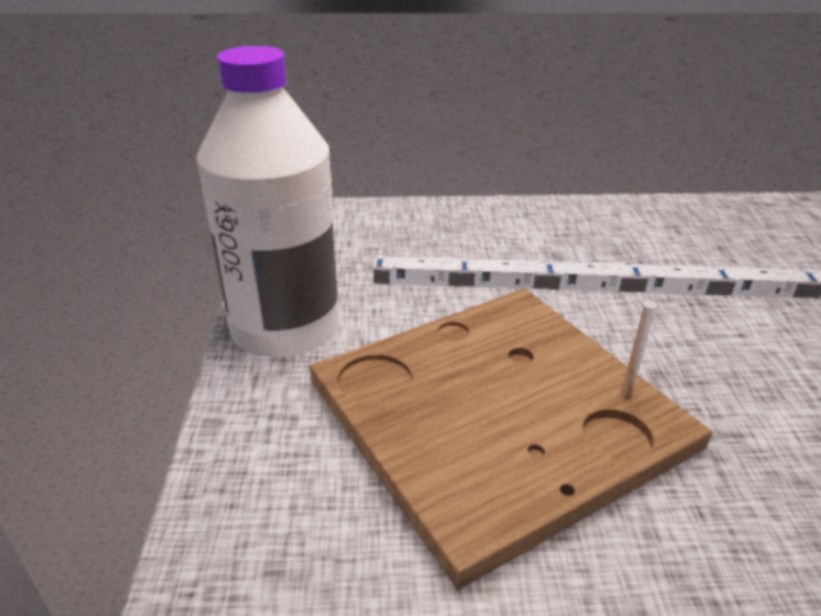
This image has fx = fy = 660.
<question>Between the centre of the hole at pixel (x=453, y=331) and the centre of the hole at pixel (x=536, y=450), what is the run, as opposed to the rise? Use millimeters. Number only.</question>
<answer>95</answer>
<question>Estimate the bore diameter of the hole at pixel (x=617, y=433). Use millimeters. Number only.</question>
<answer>33</answer>
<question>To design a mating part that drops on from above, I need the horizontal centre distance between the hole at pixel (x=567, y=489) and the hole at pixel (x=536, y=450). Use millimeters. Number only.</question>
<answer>24</answer>
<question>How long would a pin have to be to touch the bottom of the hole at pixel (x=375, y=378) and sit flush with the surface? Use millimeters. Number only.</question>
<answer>4</answer>
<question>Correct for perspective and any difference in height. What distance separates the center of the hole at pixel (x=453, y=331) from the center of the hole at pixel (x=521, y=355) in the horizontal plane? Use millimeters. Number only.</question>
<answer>41</answer>
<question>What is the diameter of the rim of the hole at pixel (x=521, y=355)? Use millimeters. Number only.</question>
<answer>14</answer>
